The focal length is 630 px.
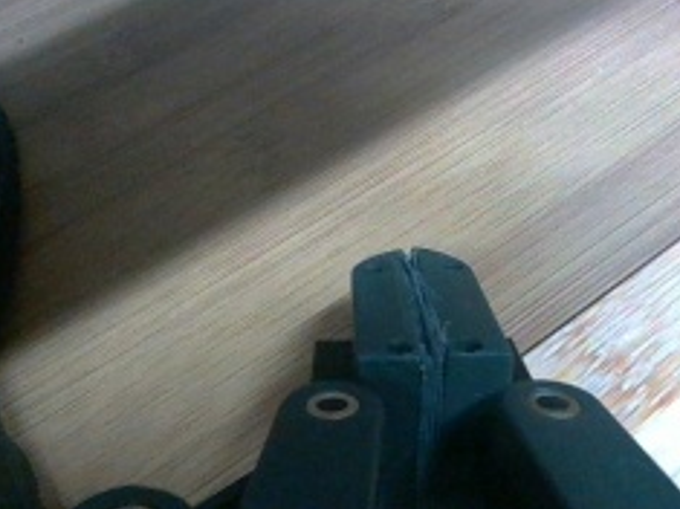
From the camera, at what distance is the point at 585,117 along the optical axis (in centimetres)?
13.9

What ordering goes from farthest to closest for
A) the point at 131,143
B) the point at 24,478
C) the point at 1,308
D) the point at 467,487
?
the point at 131,143 → the point at 1,308 → the point at 24,478 → the point at 467,487

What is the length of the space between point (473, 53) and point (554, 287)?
0.068 m

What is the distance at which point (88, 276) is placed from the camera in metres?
0.132

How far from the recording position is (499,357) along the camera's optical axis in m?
0.073

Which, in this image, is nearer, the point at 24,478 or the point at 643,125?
the point at 24,478

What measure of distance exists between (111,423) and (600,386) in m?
0.084

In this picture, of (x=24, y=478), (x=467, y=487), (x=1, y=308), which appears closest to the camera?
(x=467, y=487)

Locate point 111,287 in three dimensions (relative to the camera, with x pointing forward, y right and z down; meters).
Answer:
(0.130, -0.047, 0.007)

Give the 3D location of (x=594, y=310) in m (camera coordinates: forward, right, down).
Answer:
(0.105, 0.043, 0.010)

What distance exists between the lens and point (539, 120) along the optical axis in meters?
0.140

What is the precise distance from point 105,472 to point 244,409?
26 mm

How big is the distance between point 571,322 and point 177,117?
105 mm

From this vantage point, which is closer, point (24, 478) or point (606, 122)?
point (24, 478)

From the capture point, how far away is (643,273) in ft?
0.355

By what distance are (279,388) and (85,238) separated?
59mm

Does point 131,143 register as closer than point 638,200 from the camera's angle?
No

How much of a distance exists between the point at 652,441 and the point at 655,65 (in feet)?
0.290

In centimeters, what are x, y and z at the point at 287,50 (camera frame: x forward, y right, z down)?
(16.6, -1.3, -5.3)

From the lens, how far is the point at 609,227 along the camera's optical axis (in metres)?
0.121

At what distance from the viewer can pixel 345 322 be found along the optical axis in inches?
4.62

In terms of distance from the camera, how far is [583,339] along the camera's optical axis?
103 mm

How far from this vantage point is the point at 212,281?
0.127 m
